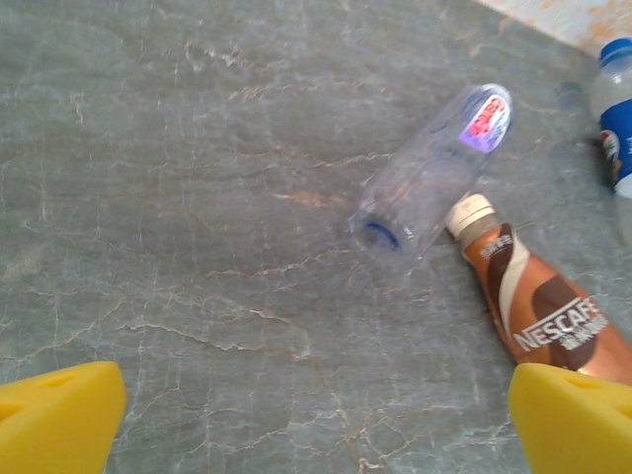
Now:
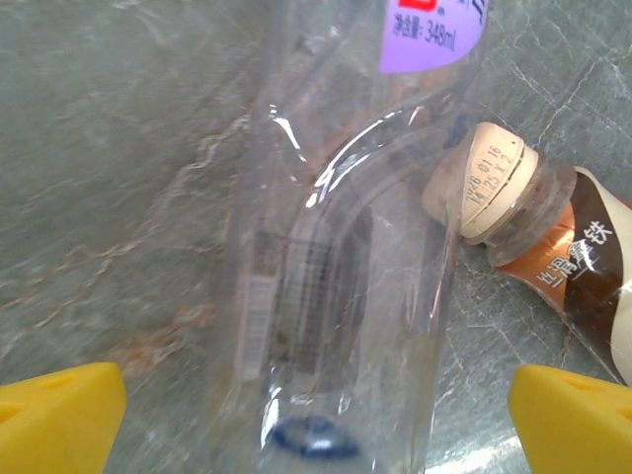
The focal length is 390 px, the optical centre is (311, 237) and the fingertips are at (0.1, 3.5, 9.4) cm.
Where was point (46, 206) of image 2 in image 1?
[309, 136]
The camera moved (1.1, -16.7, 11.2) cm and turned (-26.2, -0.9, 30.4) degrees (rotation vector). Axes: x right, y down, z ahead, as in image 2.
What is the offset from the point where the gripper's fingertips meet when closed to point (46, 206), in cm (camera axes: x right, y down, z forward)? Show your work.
In image 1: (309, 136)
Lens distortion: small
Corrected for the turn = (309, 136) rotated by (26.2, 0.9, -30.4) degrees = (196, -68)
Parallax in y = -68 - 206 = -274 px
Pixels from centre = -68 - 237 = -305 px
Depth = (focal length * move down - pixels from centre * move ahead) / parallax = (390 * (-16.7) - (-305) * 11.2) / (-274) = (-6513 - (-3416)) / (-274) = -3097 / (-274) = 11.3 cm
Right of the camera = (x - centre x) * depth / focal length = (46 - 311) * 11.3 / 390 = -7.7 cm
Down from the camera = (y - centre y) * depth / focal length = (206 - 237) * 11.3 / 390 = -0.9 cm
Offset = (right, down, depth) - fingertips = (-7.7, -0.9, 11.3) - (0.1, 3.5, 9.4) = (-7.8, -4.4, 1.9) cm
Between the fingers? no
